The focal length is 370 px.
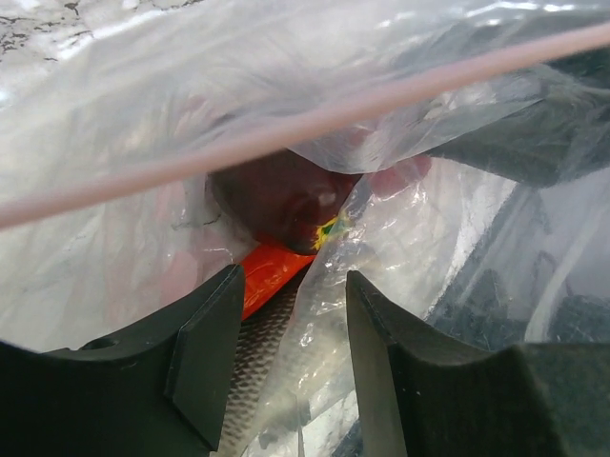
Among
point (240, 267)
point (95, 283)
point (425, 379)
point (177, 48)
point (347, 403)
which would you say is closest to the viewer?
point (425, 379)

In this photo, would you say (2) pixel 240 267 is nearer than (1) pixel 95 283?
Yes

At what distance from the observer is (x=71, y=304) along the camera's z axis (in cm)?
16.7

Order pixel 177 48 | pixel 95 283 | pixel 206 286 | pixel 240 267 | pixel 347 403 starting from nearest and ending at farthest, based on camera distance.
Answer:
pixel 206 286
pixel 240 267
pixel 95 283
pixel 177 48
pixel 347 403

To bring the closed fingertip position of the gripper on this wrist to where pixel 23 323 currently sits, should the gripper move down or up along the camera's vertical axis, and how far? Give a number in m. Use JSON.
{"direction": "down", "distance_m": 0.019}

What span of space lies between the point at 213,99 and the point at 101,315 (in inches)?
5.28

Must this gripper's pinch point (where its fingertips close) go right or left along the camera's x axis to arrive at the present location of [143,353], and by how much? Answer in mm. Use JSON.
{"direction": "left", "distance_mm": 23}

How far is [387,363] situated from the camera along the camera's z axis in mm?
70

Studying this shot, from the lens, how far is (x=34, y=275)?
159 millimetres

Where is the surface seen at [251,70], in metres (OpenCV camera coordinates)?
(-0.037, -0.105, 0.241)

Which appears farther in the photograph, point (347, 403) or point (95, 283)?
point (347, 403)

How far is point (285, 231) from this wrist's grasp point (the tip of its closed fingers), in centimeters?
5.0

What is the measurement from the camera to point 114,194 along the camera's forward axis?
0.182 metres

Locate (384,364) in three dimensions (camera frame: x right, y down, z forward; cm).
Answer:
(1.5, 2.6, 7.3)

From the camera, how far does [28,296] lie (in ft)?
0.515

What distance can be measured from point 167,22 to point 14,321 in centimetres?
16.8

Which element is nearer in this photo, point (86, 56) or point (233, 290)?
point (233, 290)

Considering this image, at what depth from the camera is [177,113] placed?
0.206m

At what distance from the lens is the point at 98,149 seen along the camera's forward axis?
0.585 feet

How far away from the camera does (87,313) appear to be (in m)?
0.171

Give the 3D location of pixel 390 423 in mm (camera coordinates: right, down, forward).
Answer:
(15, 35, 69)

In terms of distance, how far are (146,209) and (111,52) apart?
80 millimetres

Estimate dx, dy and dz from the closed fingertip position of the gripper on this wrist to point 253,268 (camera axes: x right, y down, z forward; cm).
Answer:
(-2.4, 0.1, 6.1)

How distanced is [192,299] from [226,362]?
26 millimetres

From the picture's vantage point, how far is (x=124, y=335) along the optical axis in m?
0.080

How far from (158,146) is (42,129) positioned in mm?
51

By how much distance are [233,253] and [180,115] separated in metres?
0.084
